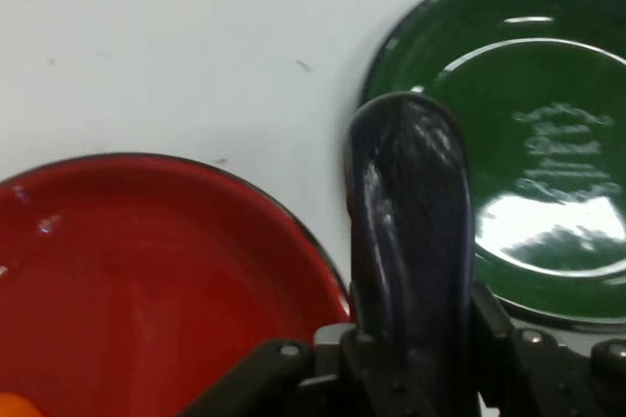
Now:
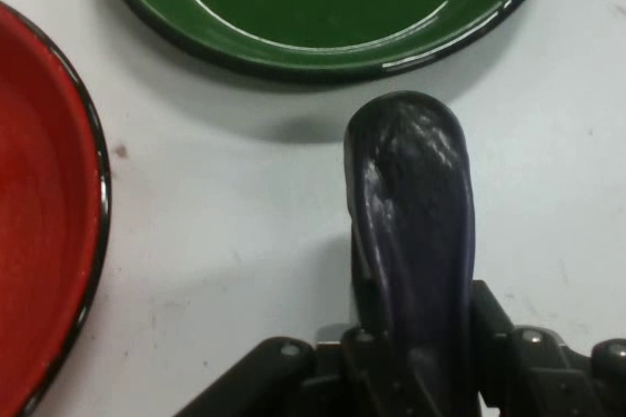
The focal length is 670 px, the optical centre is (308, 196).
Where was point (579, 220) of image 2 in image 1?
out of view
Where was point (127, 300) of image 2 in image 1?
out of view
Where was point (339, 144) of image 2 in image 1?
hidden
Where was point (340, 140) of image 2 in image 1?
hidden
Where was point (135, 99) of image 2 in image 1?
hidden
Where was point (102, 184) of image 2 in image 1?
hidden
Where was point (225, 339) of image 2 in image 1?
out of view
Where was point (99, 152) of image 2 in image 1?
hidden
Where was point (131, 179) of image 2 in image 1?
hidden
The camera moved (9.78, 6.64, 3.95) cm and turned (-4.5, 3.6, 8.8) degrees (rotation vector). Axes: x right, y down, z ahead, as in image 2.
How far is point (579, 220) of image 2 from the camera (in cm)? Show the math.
Same point in image 1: out of view, so can't triangulate
Estimated depth ≈ 28.6 cm
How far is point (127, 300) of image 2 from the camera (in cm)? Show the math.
Same point in image 1: out of view, so can't triangulate
Estimated depth ≈ 27.8 cm
